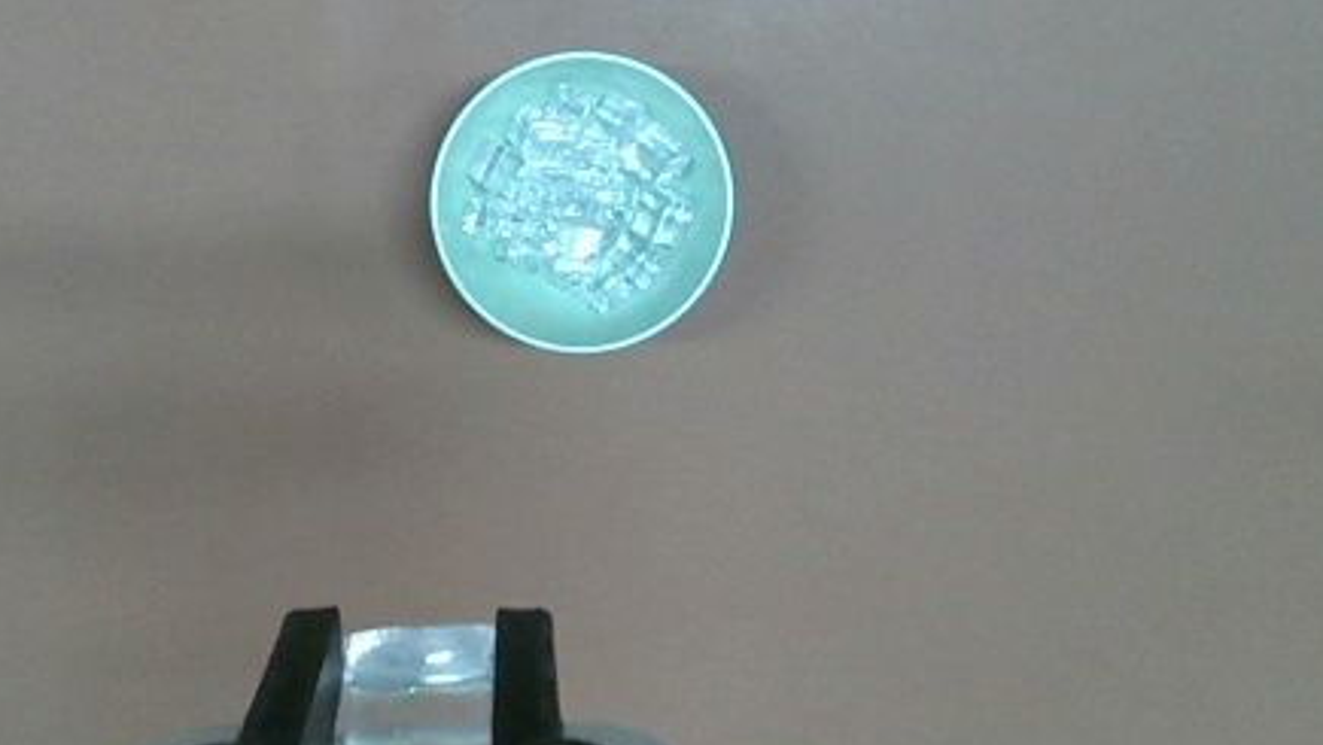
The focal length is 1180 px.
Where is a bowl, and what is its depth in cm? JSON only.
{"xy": [524, 302], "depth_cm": 55.7}
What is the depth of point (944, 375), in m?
0.587
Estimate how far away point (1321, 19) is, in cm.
55.7
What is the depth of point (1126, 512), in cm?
59.5
